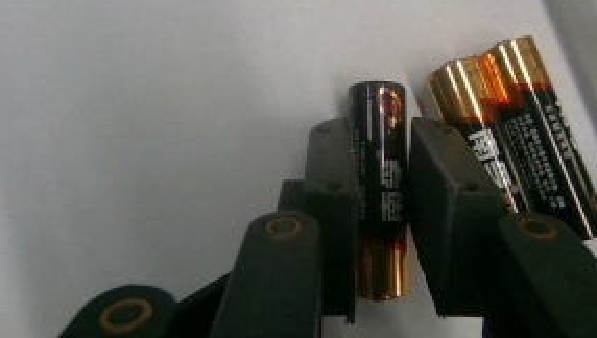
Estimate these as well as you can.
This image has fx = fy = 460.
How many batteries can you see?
There are three batteries.
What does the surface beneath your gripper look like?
A plain, smooth, whitish-grey surface
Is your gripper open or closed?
Partly open, around a battery
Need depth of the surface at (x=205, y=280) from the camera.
4.6 inches.
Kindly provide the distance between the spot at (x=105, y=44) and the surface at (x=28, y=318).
2.8 inches.
